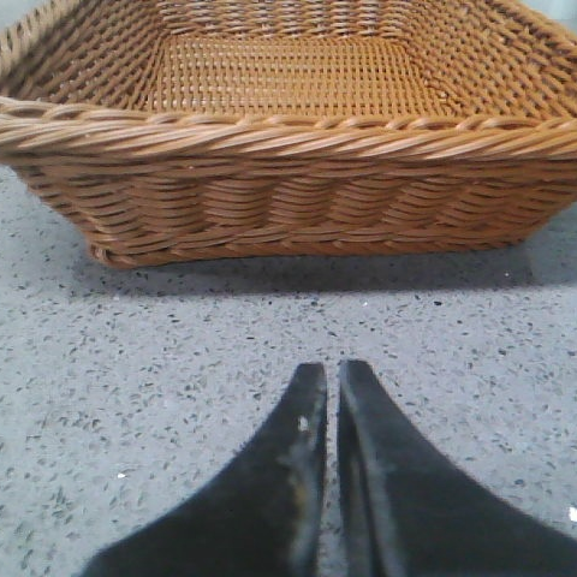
1. on the wrist cam picture how far up or down is the brown wicker basket at 307,198 from where the fingers aim
Options: up by 2.5 cm | down by 2.5 cm
up by 2.5 cm
2. Along the approach vector, what's the offset from the TCP to the brown wicker basket at 307,198?
Options: 3.4 cm | 8.9 cm | 2.1 cm | 5.5 cm
8.9 cm
3. What side-to-side motion aligns the claw with the brown wicker basket at 307,198?
Left by 0.6 cm.
